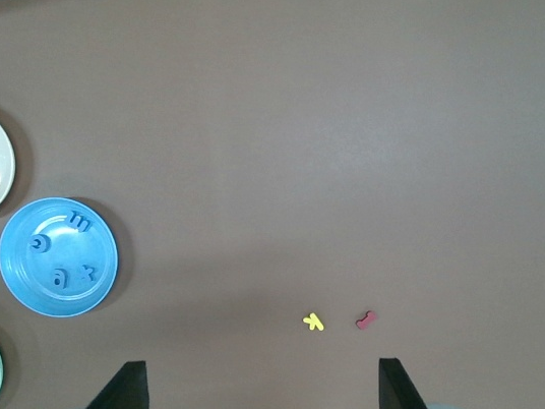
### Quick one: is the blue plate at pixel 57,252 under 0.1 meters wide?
No

